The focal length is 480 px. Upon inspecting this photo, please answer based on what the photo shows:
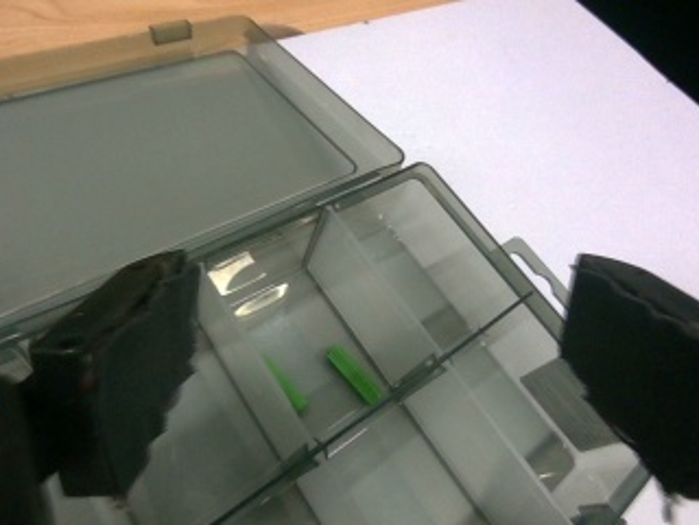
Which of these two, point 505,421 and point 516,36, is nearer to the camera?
point 505,421

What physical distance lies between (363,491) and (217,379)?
6.3 centimetres

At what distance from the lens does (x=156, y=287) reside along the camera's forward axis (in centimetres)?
7.9

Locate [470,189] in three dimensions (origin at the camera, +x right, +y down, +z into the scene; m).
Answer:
(0.062, -0.038, 0.247)

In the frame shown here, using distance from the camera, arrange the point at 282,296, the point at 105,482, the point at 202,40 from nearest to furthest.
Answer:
the point at 105,482 < the point at 282,296 < the point at 202,40

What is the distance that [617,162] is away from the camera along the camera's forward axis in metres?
0.292

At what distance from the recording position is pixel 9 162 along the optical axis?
0.588ft

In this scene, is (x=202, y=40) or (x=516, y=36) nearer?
(x=202, y=40)

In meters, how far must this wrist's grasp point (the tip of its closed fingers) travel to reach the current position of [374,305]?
0.052

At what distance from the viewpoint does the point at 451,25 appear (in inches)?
12.52

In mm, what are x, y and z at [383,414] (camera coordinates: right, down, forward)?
(12, 55, 173)

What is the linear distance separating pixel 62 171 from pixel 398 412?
16.1 cm

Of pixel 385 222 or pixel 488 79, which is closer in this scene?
pixel 385 222

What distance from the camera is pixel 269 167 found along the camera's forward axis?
202 mm

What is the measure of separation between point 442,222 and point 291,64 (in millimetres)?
114

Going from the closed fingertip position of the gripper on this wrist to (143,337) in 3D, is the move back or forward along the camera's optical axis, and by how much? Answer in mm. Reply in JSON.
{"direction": "back", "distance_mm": 43}

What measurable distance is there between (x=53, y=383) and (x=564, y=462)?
185 mm

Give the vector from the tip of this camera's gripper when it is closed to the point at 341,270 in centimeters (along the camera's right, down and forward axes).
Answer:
(-0.9, -0.5, 5.9)

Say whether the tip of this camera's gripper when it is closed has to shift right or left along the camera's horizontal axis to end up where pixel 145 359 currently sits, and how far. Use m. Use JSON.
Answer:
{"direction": "left", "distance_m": 0.037}

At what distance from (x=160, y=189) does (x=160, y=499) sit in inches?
4.48

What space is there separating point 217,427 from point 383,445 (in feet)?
0.191

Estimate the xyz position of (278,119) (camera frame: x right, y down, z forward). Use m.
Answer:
(-0.033, -0.067, 0.220)

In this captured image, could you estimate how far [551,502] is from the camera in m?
0.133

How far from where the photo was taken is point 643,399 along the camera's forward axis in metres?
0.079

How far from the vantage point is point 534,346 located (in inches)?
7.04

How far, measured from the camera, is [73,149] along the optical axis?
0.190 m

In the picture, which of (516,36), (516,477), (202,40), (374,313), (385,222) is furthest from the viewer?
(516,36)
